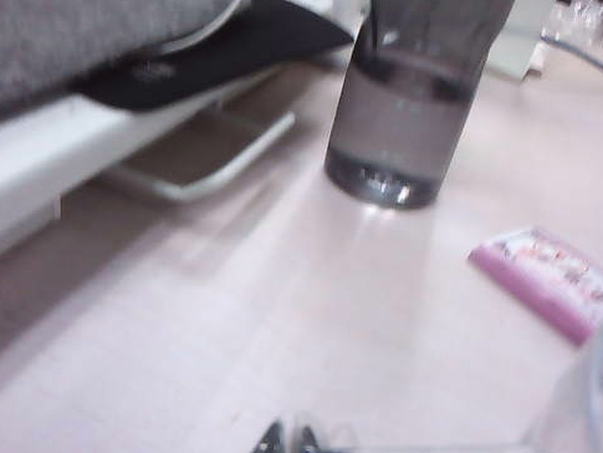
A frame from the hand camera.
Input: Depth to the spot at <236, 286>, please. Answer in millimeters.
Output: 237
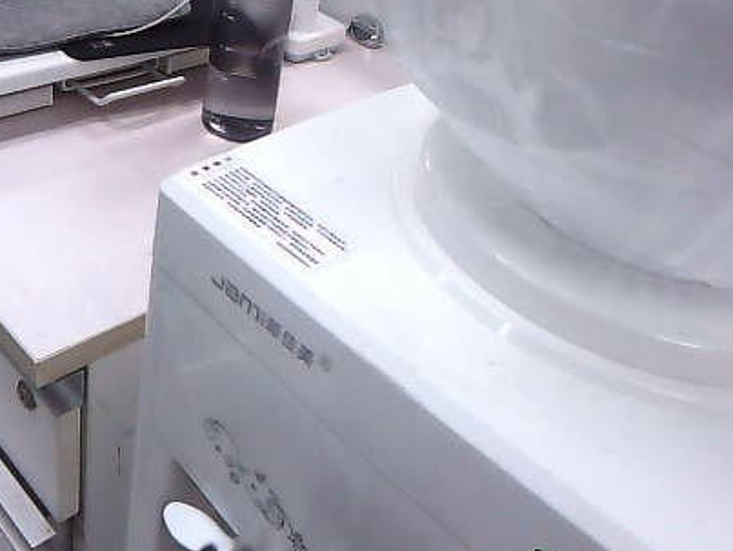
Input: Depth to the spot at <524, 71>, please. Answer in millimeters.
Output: 246
